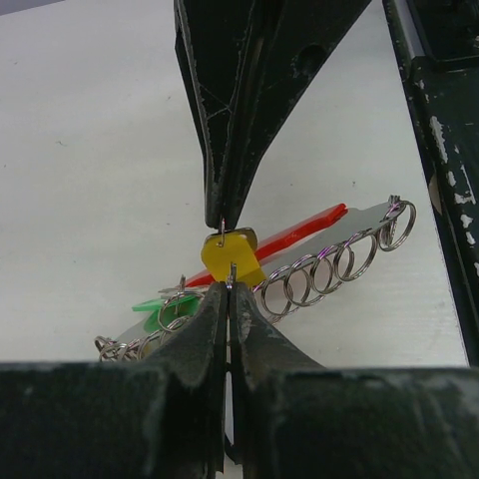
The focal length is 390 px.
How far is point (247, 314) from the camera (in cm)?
10.6
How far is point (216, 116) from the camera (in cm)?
11.6
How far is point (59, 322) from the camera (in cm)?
24.6
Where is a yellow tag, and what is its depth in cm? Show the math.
Position in the image: (237, 251)
Endpoints: (209, 271), (254, 251)
Apparent size = √((254 − 209)² + (271 − 251)²) = 49 px
Real size ≈ 2.1 cm
Distance from the camera = focal length × real size ÷ apparent size = 390 × 2.1 ÷ 49 = 16.7 cm
